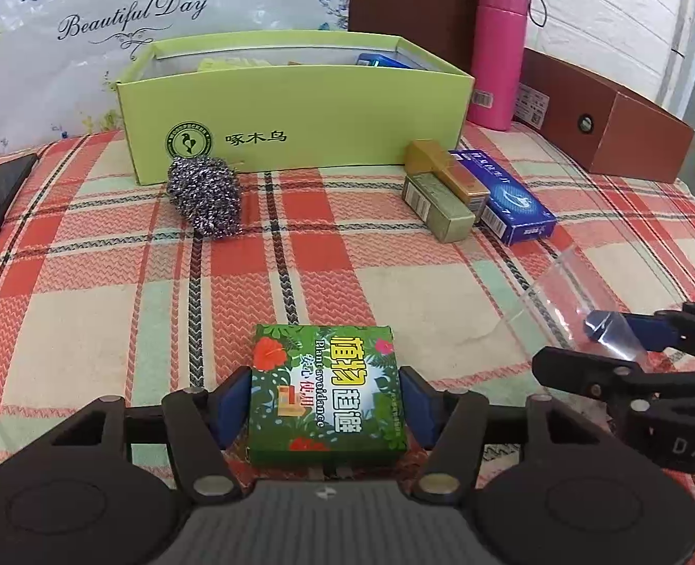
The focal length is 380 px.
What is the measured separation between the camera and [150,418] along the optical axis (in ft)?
0.285

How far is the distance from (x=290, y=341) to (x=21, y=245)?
22.9 cm

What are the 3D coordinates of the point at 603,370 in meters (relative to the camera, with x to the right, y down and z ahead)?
(0.104, 0.036, 0.127)

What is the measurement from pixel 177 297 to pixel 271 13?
33.0 centimetres

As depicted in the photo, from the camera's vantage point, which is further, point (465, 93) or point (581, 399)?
point (465, 93)

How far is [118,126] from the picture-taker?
1.204ft

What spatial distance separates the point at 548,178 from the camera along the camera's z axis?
1.167ft

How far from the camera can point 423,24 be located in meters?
0.380

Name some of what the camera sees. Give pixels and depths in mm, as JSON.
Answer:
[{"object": "open lime-green box", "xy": [290, 108], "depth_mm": 260}, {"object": "olive box", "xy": [437, 206], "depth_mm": 259}, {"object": "blue mask box", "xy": [503, 195], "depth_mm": 283}, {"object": "cup", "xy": [583, 293], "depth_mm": 244}, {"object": "gold box", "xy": [449, 175], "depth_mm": 274}, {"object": "steel wool ball", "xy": [205, 193], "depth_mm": 213}]

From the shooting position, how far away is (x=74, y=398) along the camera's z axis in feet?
0.466

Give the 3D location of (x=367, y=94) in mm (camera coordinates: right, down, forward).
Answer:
(17, -143, 267)

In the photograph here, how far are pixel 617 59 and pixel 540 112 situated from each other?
0.290 meters

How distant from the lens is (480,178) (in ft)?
0.969

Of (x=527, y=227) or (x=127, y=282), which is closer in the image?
(x=127, y=282)

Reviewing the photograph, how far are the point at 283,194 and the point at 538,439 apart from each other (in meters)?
0.241

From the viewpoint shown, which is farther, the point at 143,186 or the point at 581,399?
the point at 143,186

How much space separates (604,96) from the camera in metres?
0.328

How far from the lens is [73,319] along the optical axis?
0.173 meters
